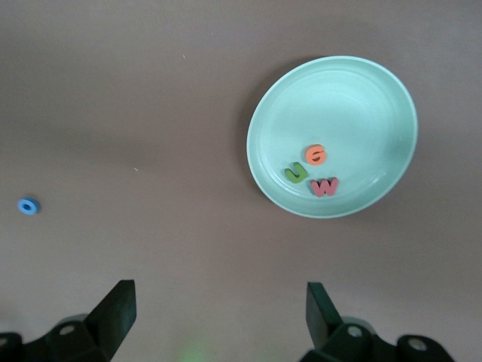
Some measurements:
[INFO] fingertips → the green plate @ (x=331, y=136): 25.8 centimetres
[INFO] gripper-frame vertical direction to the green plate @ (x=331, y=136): up
